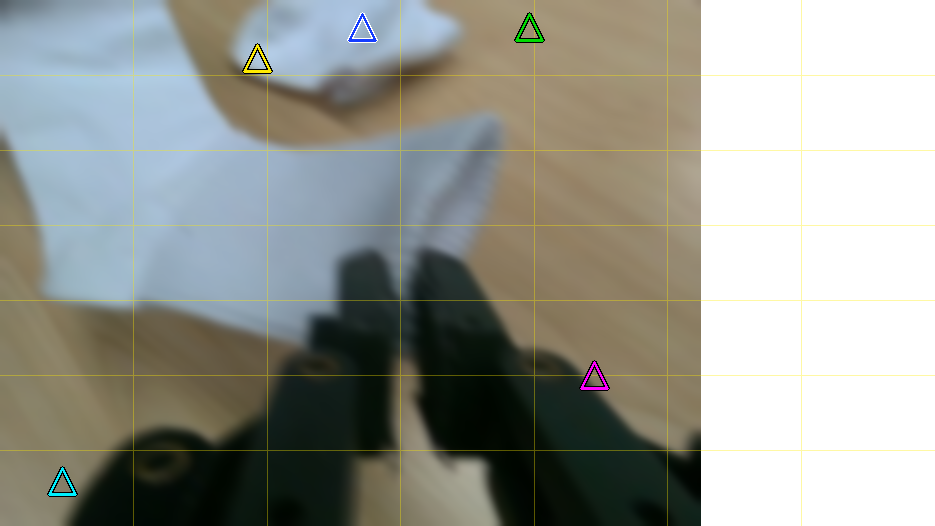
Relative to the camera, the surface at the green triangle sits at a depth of 31 cm.
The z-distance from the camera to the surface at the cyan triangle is 18 cm.
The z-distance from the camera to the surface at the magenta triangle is 19 cm.
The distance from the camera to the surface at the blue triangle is 30 cm.
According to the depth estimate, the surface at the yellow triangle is 30 cm from the camera.
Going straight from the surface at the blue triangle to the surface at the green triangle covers 11 cm.
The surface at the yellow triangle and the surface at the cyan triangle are 25 cm apart.
